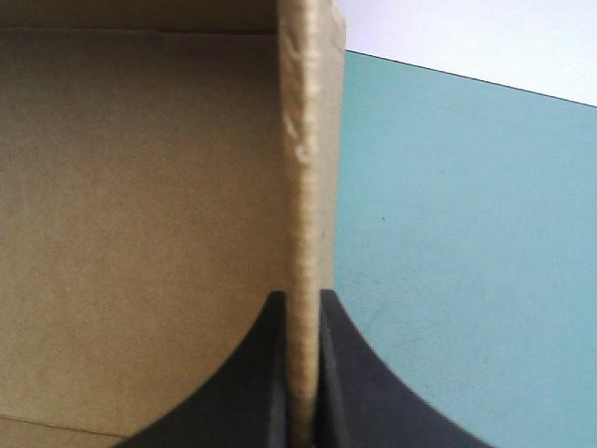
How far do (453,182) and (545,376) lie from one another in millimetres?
202

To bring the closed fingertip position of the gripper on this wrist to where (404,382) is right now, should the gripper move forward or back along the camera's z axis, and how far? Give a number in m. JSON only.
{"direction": "forward", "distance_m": 0.294}

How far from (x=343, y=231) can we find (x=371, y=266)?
0.046 meters

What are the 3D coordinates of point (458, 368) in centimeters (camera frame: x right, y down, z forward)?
(14.5, 14.9, 41.8)

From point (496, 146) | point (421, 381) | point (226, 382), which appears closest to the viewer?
point (226, 382)

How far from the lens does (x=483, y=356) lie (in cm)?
42.1

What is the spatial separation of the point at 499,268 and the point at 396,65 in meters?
0.272

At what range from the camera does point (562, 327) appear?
16.79 inches

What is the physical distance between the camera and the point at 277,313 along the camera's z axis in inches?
4.08

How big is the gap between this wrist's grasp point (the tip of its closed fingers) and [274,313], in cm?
2.1

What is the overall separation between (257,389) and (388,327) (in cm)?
38.5

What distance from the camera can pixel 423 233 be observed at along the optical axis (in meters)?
0.476

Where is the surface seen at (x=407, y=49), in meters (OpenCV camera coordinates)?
(0.137, -0.192, 0.578)

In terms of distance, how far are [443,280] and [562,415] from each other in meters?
0.146

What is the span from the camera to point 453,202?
0.489 m

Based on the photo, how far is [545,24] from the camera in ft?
1.897

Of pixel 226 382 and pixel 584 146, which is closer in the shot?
pixel 226 382

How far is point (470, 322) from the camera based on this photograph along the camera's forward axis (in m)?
0.434

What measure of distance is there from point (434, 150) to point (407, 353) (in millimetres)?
223

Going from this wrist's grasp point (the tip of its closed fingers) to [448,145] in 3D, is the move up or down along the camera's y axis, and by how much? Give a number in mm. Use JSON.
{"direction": "up", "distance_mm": 97}

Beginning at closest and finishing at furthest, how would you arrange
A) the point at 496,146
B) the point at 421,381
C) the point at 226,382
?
the point at 226,382
the point at 421,381
the point at 496,146

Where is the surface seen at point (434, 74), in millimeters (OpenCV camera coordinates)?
(166, -156, 563)

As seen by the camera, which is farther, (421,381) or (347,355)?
(421,381)

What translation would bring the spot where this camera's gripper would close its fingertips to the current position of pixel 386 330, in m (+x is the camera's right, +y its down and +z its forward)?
(0.083, 0.089, 0.314)

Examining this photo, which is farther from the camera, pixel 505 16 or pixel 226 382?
pixel 505 16

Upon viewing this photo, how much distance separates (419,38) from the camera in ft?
1.913

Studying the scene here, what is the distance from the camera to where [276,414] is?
2.66 inches
